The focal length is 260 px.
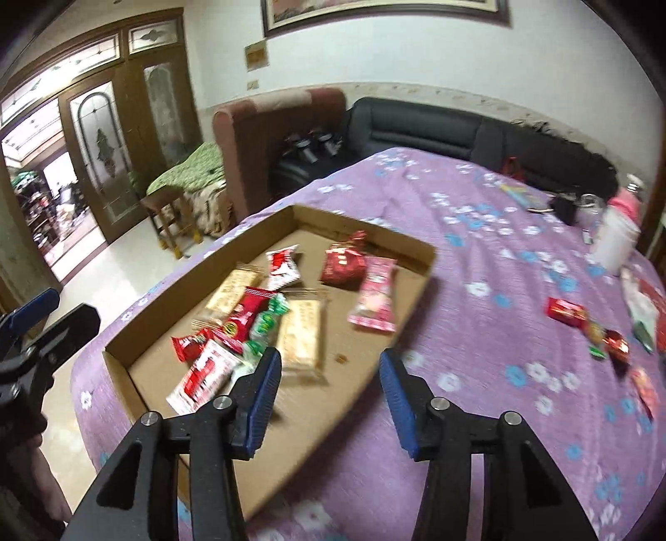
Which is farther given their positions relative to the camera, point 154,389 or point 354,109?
point 354,109

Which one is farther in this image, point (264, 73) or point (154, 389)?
point (264, 73)

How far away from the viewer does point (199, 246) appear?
1737 millimetres

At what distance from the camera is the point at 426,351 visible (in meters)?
0.21

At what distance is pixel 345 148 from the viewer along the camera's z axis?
1.42 metres

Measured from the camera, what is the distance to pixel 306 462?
15.0 cm

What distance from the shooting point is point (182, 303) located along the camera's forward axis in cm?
24.7

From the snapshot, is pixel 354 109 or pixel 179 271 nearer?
pixel 179 271

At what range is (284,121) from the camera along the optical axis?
1184 mm

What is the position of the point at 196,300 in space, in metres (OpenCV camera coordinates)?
(-0.149, 0.014, 0.260)

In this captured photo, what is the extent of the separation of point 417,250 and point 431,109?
1436 mm

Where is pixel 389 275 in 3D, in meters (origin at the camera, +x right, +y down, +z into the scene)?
(0.060, -0.012, 0.251)

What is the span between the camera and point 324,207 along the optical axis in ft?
1.28

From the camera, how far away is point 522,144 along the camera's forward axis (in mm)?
906

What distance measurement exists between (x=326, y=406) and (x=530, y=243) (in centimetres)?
37.5

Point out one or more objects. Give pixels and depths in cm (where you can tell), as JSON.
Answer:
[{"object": "pink packet", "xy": [374, 295], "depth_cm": 23.3}, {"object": "white cup", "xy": [616, 241]}, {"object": "shallow cardboard tray", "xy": [416, 245], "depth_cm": 25.9}, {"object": "tan biscuit bar", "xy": [301, 332], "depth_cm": 21.4}]

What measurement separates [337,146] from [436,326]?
1.47 metres

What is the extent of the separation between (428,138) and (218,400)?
1.56 m
